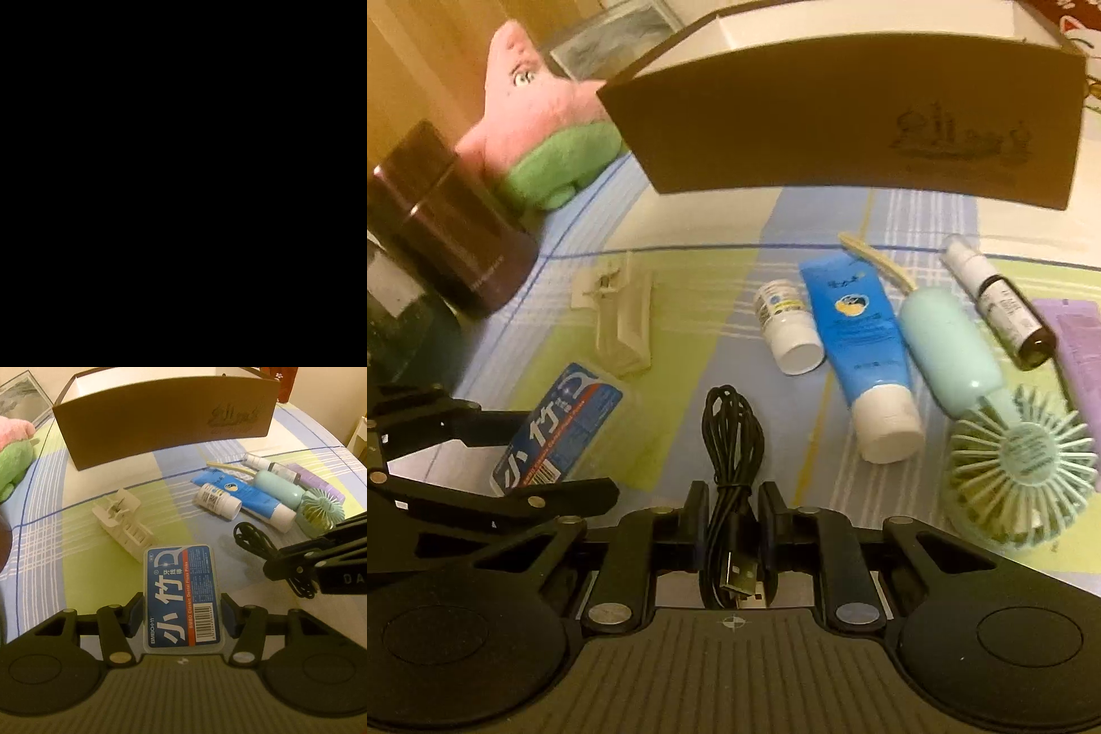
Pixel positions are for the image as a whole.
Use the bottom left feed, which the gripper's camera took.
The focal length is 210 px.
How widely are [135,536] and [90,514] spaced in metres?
0.095

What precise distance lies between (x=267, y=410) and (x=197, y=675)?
1.246 ft

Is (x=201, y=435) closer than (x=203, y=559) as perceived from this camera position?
No

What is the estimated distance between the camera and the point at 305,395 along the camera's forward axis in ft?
2.170

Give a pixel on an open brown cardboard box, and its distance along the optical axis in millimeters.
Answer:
[165,415], 251 millimeters

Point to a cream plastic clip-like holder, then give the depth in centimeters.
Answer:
[123,520], 19.3 centimeters

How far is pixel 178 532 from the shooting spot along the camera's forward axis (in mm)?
232

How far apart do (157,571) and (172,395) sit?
23.2cm

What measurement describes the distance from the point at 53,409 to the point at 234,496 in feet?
0.847

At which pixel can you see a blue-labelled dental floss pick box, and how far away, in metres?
[184, 595], 0.139 metres

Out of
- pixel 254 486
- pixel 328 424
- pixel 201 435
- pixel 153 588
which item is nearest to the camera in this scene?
pixel 153 588

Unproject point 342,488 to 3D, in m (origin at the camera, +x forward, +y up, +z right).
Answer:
(0.276, 0.106, 0.273)

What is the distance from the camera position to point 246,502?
23.4 cm

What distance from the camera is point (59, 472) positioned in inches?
11.29

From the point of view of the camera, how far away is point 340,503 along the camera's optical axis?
22.9 cm

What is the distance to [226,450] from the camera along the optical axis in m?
0.306

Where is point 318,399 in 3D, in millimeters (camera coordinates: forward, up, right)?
(693, 757, 685)

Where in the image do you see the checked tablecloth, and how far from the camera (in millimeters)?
(46, 525), 238 millimeters

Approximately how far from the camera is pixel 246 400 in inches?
10.02

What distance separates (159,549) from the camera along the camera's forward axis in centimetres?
15.9

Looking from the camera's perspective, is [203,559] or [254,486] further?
[254,486]
